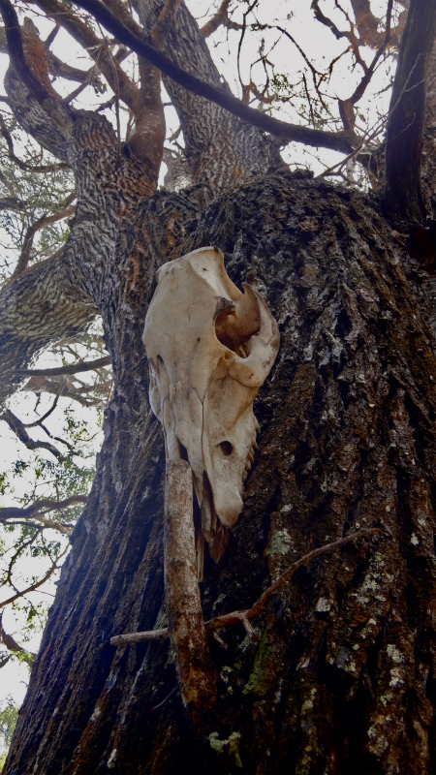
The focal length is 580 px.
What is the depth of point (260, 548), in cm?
73.6
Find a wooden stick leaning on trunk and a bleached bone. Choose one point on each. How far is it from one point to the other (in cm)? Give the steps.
Wooden stick leaning on trunk: pixel (256, 606), depth ≈ 60.3 cm
Bleached bone: pixel (209, 381), depth ≈ 82.1 cm
Offset in the image plane ≈ 24.1 cm
Depth offset = 82.1 − 60.3 = 21.8 cm
Total distance = √(offset in the image plane² + depth offset²) = √(24.1² + 21.8²) = 32.5 cm
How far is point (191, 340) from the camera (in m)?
0.845
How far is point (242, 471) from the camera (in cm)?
81.3
